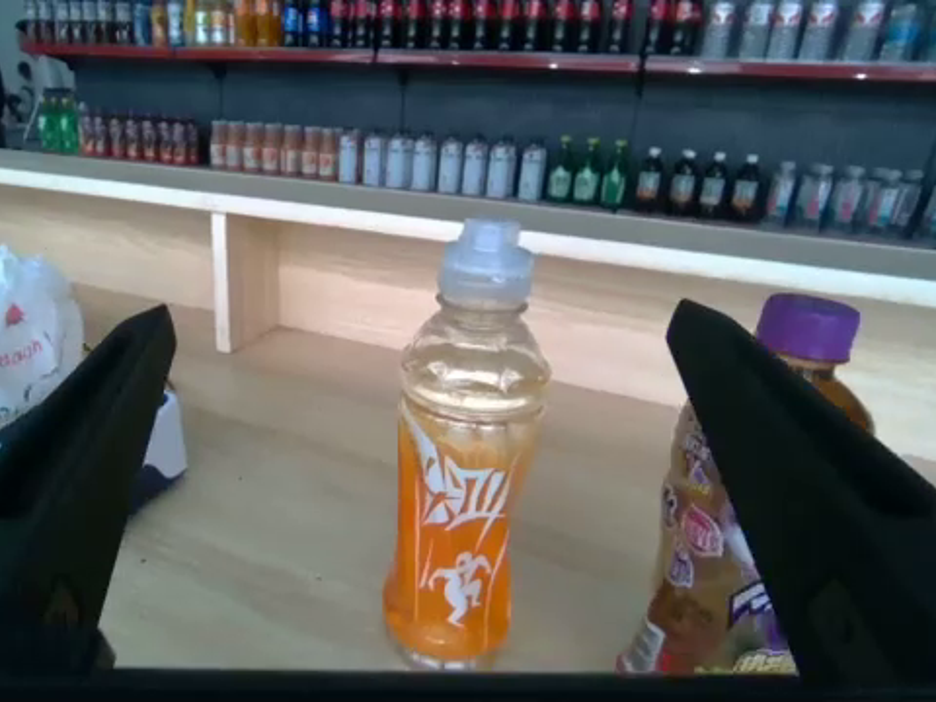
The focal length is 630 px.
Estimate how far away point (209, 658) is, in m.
0.310
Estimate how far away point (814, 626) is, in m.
0.081
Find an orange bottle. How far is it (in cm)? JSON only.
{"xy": [470, 468], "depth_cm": 28.1}
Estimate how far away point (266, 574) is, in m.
0.364
